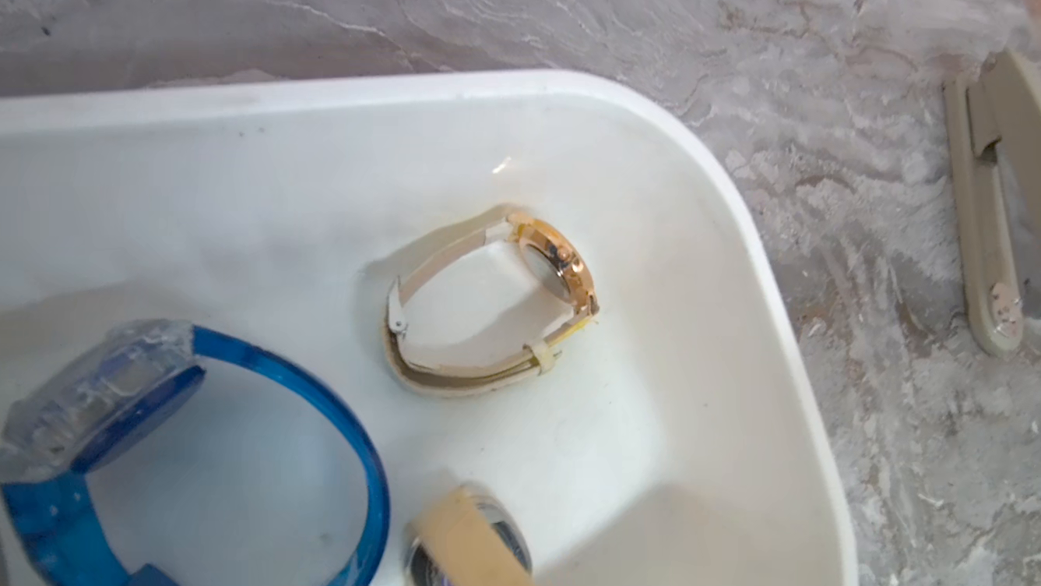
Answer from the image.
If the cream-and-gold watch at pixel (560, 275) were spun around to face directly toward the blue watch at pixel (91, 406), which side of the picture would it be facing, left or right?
left
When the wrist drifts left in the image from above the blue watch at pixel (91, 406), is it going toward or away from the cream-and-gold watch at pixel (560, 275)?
away from
